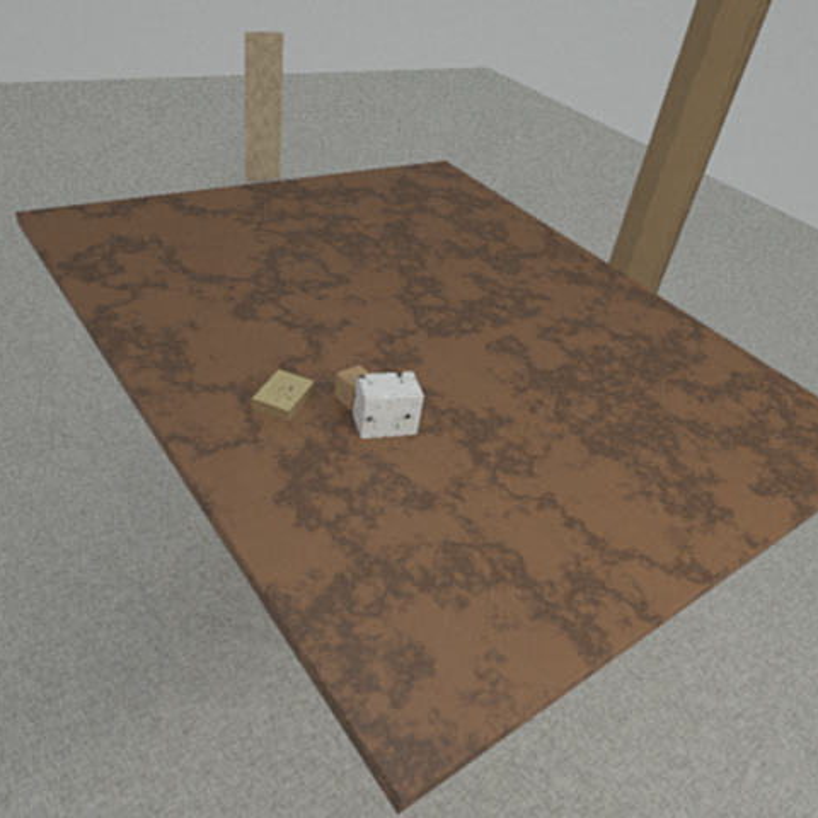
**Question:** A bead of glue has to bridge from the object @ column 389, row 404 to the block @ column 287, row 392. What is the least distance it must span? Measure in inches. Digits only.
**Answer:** 3.0

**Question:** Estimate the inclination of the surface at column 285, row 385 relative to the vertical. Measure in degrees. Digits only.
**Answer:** 88

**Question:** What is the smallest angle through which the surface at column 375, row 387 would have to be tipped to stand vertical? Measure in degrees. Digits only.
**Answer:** 90

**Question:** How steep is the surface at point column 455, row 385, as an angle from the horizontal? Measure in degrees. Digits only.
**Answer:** 0

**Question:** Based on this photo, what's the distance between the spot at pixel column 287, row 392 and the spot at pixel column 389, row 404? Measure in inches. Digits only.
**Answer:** 6.7

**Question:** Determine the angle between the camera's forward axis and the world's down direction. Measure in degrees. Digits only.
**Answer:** 51

